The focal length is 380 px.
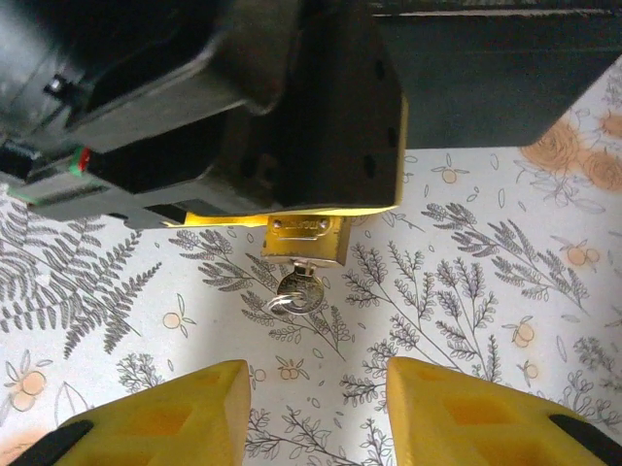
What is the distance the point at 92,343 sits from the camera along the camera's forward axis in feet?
0.60

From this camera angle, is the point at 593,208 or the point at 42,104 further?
the point at 593,208

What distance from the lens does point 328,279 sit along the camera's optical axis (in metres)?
0.21

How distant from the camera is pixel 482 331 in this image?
0.678ft

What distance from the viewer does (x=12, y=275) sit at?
0.19 m

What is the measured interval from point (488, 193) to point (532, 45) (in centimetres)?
10.6

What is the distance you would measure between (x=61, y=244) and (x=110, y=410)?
0.16 meters

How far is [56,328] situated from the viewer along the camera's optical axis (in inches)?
7.24

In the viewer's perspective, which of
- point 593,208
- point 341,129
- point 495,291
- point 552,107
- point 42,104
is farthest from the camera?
point 593,208

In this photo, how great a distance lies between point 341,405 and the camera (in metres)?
0.19

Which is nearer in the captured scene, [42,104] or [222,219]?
[42,104]

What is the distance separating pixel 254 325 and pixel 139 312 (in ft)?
0.19

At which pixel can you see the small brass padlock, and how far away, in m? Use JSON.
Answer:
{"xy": [303, 238], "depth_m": 0.122}

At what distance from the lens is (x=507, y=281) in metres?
0.22

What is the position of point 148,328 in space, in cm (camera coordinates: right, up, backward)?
(-8.3, -4.8, -18.8)

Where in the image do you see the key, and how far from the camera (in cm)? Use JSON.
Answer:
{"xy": [299, 292], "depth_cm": 12.7}

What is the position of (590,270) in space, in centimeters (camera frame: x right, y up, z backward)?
(16.6, -2.3, -22.5)

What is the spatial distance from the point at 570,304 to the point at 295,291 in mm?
180

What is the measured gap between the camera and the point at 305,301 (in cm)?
12.8
